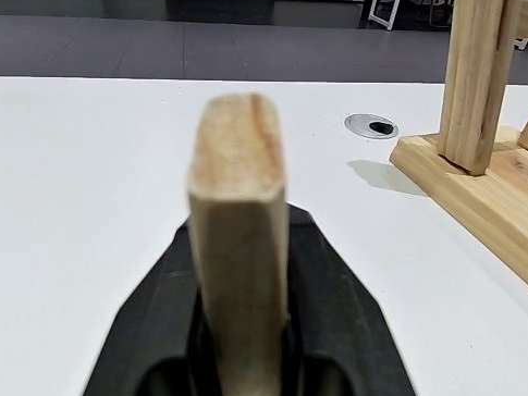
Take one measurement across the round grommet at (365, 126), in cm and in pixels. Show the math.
Actual size ≈ 5.8 cm
Endpoints: (346, 126), (396, 126)
Size in pixels = 396 − 346 = 50 px
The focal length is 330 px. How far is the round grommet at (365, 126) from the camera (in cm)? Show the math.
Distance from the camera = focal length × actual size / size in pixels = 330 × 5.8 / 50 = 38.3 cm
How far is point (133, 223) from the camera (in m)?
0.218
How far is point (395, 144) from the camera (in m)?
0.336
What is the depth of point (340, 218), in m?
0.241
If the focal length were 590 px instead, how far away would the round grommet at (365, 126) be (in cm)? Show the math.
Distance from the camera = focal length × actual size / size in pixels = 590 × 5.8 / 50 = 68.4 cm
